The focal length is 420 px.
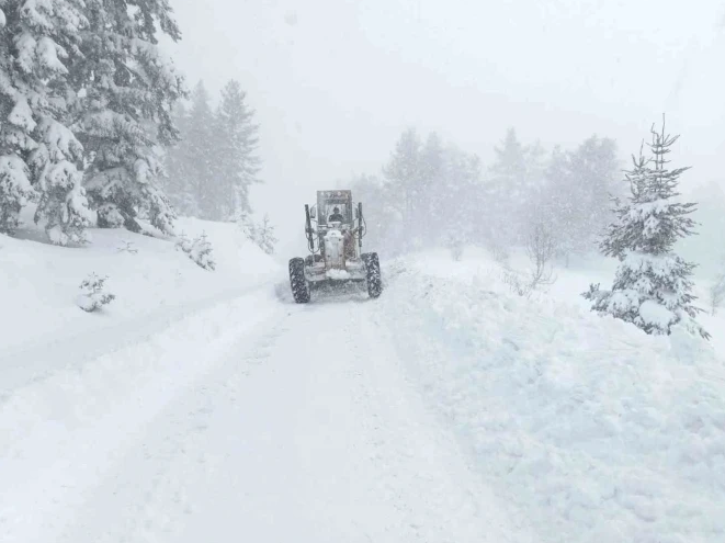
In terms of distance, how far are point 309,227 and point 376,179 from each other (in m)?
43.3

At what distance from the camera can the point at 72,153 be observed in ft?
35.9

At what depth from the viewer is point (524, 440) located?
12.0 feet

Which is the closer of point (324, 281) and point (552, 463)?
point (552, 463)

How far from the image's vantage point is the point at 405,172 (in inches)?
1813

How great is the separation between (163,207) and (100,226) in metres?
2.10

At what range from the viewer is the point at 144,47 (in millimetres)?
13175

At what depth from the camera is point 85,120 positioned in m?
12.5

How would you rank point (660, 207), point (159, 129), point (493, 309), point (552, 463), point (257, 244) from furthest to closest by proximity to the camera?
point (257, 244)
point (159, 129)
point (660, 207)
point (493, 309)
point (552, 463)

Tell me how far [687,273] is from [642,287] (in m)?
0.95

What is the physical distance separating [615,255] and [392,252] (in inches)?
1500

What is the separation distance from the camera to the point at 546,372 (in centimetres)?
442

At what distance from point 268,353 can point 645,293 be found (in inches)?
332

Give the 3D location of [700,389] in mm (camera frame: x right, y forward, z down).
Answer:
(2748, 3457, 964)

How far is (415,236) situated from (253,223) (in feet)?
72.1

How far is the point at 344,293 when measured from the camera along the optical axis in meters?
13.5

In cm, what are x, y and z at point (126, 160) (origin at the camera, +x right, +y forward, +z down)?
(-734, 1300, -345)

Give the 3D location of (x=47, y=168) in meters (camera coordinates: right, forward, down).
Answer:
(-7.47, 9.88, -2.44)

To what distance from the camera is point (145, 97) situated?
520 inches

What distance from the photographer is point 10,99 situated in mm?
9725

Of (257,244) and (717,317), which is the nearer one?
(717,317)

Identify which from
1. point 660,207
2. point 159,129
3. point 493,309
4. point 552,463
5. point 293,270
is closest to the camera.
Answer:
point 552,463
